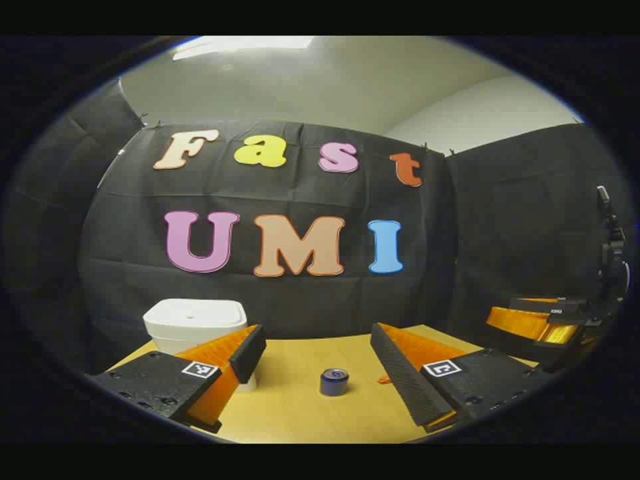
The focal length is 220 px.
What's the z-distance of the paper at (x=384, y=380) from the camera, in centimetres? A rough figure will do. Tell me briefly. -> 45 cm or so.
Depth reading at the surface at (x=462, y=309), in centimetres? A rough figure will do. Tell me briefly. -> Close to 81 cm.
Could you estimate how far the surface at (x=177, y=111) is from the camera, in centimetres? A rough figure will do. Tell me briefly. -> The camera is 129 cm from the surface at (x=177, y=111).
